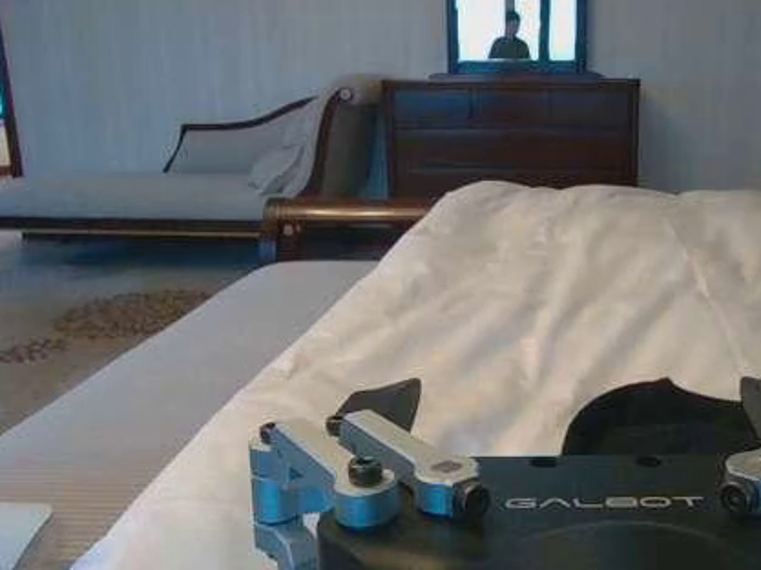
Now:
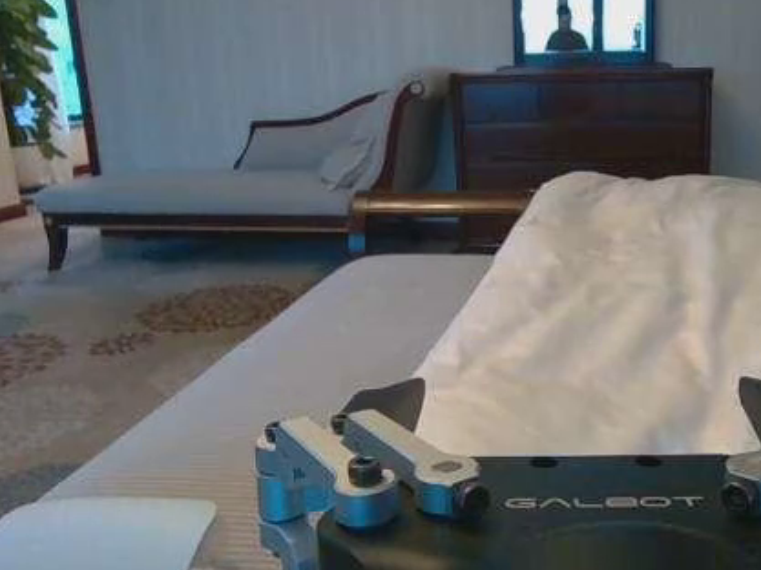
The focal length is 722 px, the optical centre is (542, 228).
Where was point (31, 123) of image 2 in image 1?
out of view
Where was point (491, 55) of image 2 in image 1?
[424, 62]
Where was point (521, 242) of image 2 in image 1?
[402, 250]
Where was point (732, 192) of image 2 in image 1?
[626, 203]
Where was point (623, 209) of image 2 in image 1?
[518, 218]
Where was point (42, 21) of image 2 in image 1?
out of view
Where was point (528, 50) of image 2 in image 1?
[462, 58]
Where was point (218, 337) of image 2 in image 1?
[134, 342]
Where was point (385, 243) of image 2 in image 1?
[318, 248]
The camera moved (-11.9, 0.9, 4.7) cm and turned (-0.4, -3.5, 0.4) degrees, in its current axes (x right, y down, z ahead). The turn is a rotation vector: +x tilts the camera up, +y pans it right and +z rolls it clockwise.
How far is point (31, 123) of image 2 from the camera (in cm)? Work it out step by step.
Match in image 1: out of view, so can't triangulate
Depth by eye ≈ 495.6 cm
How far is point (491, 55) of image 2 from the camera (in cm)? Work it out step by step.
Match in image 1: (424, 62)
Lens distortion: small
With the camera's turn undone = (424, 62) rotated by (0.4, 3.5, -0.4) degrees = (468, 59)
Disparity in x = 468 − 491 = -23 px
Pixels from centre = 468 − 542 = -74 px
Depth = (focal length × move right − pixels from centre × move ahead) ÷ disparity = (722 × (-11.9) − (-74) × 4.7) ÷ (-23) = (-8591.8 − (-347.8)) ÷ (-23) = -8244 ÷ (-23) = 358.4 cm
